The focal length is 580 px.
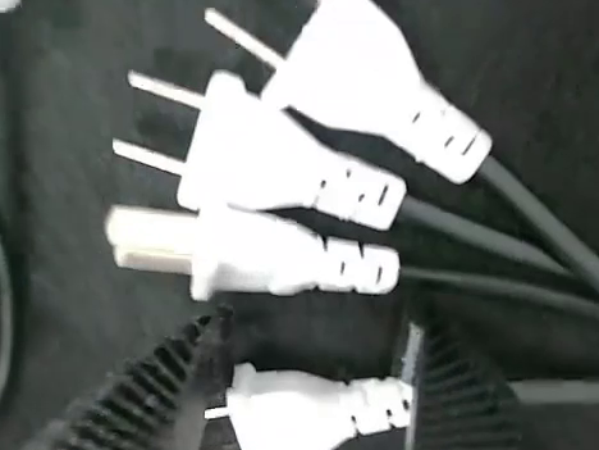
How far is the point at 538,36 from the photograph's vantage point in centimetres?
9.4

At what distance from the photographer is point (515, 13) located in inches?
3.69

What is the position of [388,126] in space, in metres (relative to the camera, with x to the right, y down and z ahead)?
(0.015, -0.016, 0.097)

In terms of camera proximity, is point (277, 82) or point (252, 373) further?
point (252, 373)

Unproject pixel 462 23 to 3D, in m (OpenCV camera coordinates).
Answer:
(0.026, -0.032, 0.095)

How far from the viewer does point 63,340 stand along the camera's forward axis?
12.5cm

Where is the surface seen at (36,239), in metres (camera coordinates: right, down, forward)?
(-0.054, 0.003, 0.118)

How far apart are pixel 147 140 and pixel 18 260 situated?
4.0cm

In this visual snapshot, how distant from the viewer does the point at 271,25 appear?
0.100m

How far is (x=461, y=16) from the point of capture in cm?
9.5

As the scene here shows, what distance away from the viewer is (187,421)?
10.0 cm

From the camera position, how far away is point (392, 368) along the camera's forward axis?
0.117 m

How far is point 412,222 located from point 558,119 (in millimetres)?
29

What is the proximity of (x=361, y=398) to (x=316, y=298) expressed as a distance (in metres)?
0.022

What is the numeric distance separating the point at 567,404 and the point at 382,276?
0.046m

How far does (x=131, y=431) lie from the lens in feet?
0.297

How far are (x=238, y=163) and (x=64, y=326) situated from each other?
58 mm

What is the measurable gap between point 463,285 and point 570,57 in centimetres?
4.2

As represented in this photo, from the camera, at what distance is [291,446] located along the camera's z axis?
0.114 metres
